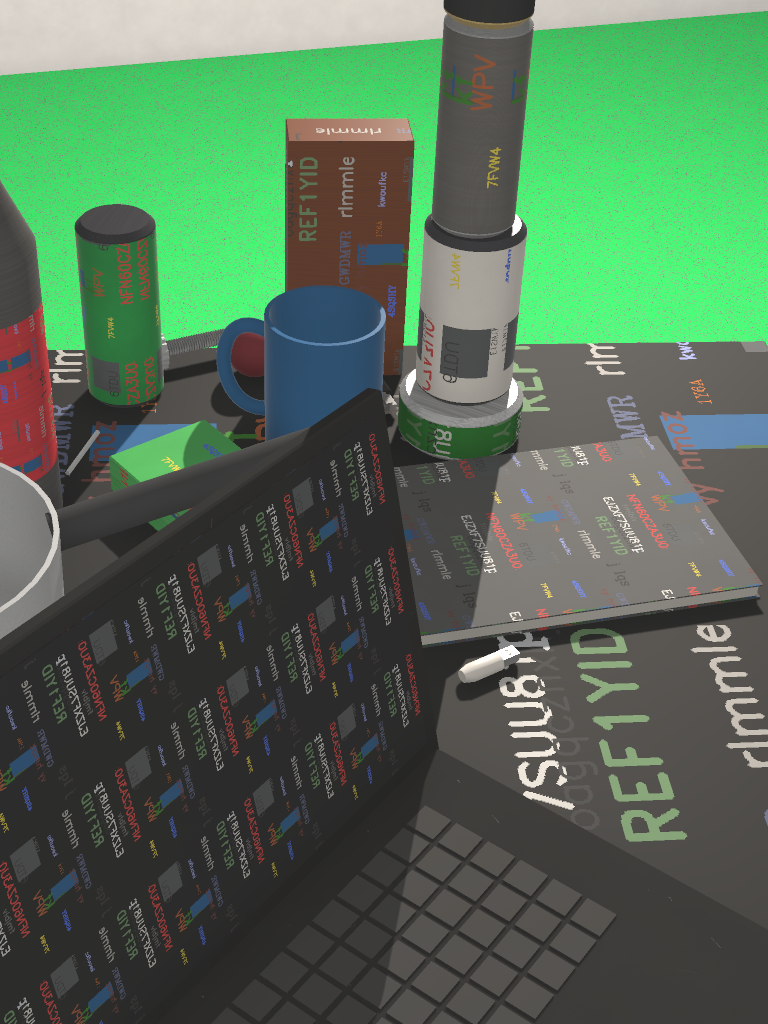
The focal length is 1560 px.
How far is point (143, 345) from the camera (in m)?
1.07
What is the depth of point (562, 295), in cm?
315.6
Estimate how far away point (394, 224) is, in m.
1.07
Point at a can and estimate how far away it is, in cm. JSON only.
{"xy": [469, 313], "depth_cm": 100.2}
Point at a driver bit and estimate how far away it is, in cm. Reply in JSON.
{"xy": [82, 452], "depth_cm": 104.3}
